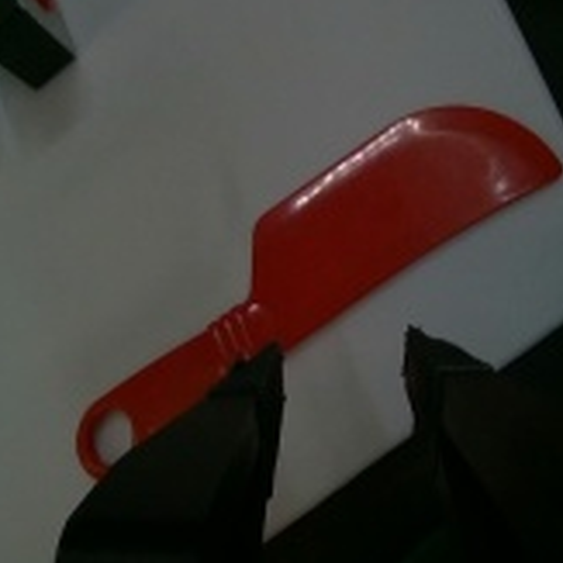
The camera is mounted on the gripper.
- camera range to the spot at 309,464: 19 centimetres
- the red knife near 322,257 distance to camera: 20 centimetres
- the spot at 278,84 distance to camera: 21 centimetres
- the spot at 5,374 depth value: 22 centimetres
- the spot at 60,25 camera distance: 22 centimetres
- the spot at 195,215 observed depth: 21 centimetres
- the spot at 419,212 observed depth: 19 centimetres
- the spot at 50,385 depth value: 22 centimetres
